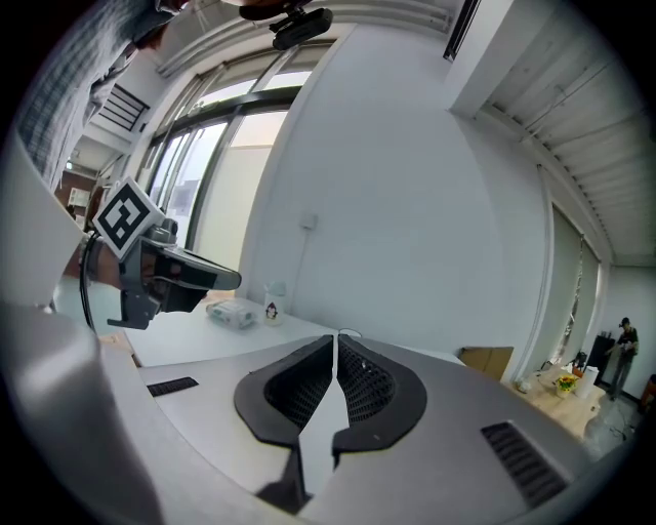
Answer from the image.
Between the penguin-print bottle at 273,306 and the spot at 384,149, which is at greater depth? The spot at 384,149, it's more distant.
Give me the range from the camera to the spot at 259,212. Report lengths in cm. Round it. Its depth is about 84 cm.
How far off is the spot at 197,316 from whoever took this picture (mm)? Looks like 461 mm.
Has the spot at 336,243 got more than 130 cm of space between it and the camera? no
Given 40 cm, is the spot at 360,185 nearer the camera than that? no
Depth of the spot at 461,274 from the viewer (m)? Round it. 0.73 m from the camera.
